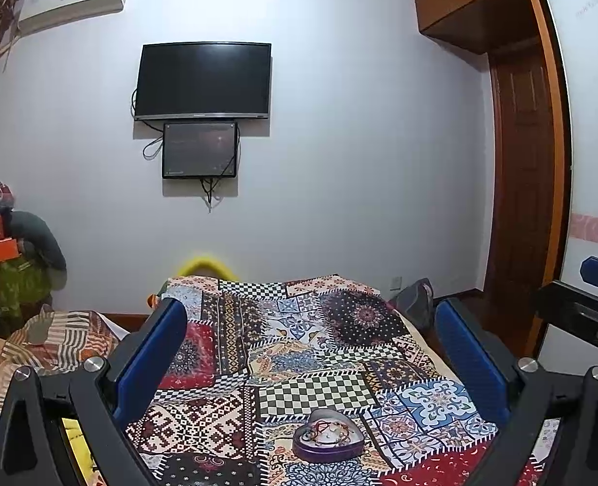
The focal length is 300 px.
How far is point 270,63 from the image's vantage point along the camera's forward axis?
4.566ft

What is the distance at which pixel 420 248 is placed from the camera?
1951mm

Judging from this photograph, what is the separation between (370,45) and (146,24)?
139.0 centimetres

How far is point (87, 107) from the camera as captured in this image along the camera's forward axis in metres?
1.243

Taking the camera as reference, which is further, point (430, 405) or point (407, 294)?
point (407, 294)

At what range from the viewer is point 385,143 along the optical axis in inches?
67.60

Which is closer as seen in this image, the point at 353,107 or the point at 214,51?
the point at 214,51

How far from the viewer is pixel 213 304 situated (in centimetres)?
84.9

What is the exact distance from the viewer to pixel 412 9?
1548 mm

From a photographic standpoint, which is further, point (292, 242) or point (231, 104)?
point (292, 242)

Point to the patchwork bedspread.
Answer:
(311,340)

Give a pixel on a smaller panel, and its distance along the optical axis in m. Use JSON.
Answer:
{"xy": [200, 151], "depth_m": 1.403}

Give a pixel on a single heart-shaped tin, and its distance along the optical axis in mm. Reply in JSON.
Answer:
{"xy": [328, 435], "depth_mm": 378}

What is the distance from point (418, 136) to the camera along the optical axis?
5.779 feet

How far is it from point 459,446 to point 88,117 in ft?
6.460

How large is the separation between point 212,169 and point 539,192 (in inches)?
80.21

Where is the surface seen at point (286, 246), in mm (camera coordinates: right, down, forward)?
(-72, 22, 1710)

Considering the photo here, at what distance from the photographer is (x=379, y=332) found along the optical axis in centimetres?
87.2

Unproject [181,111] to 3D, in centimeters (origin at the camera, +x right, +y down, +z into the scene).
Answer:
(-60.7, -65.6, 133.7)

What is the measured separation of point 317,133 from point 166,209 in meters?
0.943
